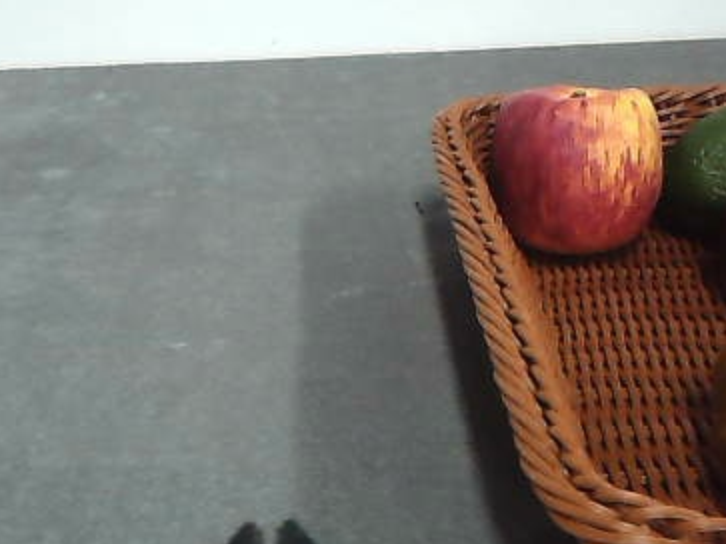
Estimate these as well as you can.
more distant: the surface at (683, 341) or the surface at (479, 517):
surface at (683, 341)
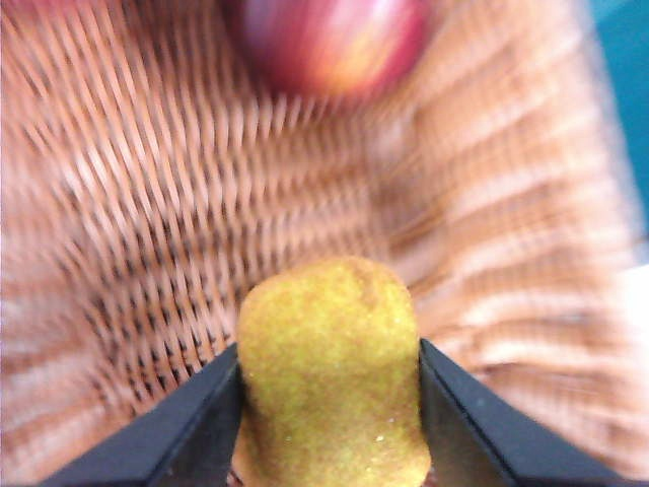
more distant: the golden fruit near (331, 369) or the apple near (331, 42):
apple
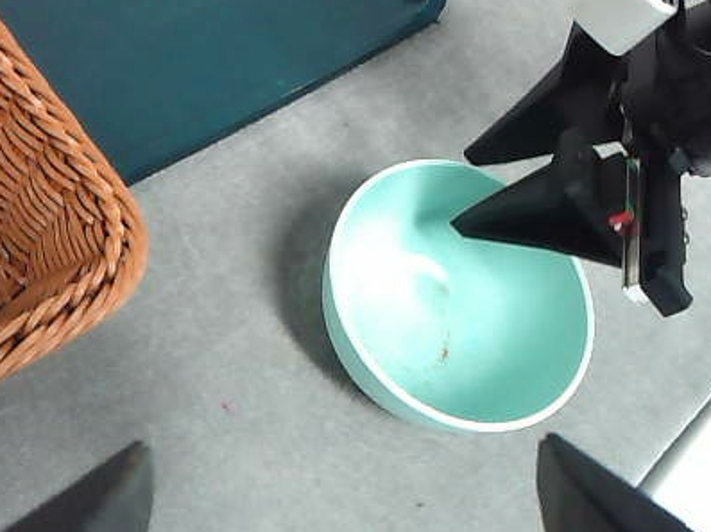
more distant: the teal-green bowl near (462, 317) or the surface at (42, 145):
teal-green bowl near (462, 317)
